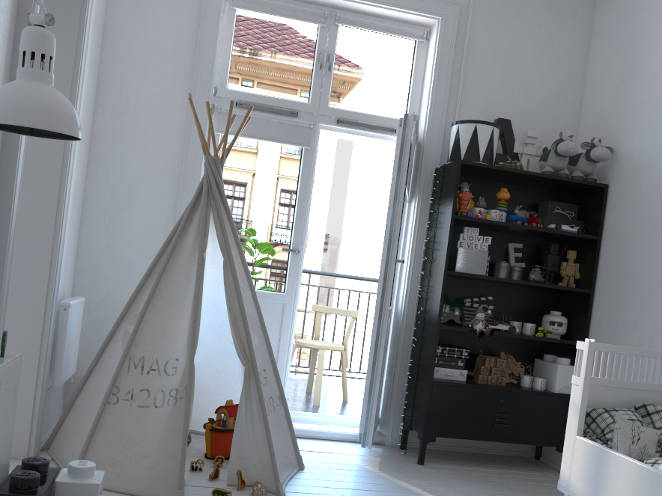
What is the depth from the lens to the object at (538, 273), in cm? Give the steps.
Edge pixels: (511, 274), (575, 274)
Physical span across the line of sight ~ 37.7 cm
Apparent span = 575 - 511 = 64 px
Focal length ~ 660 px
Depth = focal length * physical span / apparent span = 660 * 37.7 / 64 = 388.8 cm
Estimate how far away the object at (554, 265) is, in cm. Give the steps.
Edge pixels: (557, 243), (548, 283)
Physical span across the line of sight ~ 24.7 cm
Apparent span = sqrt((557 - 548)**2 + (283 - 243)**2) = 41 px
Depth = focal length * physical span / apparent span = 660 * 24.7 / 41 = 397.6 cm
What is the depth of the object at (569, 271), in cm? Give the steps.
Edge pixels: (572, 250), (568, 287)
Physical span across the line of sight ~ 21.9 cm
Apparent span = sqrt((572 - 568)**2 + (287 - 250)**2) = 37 px
Depth = focal length * physical span / apparent span = 660 * 21.9 / 37 = 390.6 cm
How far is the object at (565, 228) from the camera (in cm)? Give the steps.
Edge pixels: (547, 225), (584, 230)
Physical span across the line of sight ~ 21.2 cm
Apparent span = sqrt((584 - 547)**2 + (230 - 225)**2) = 37 px
Depth = focal length * physical span / apparent span = 660 * 21.2 / 37 = 378.2 cm
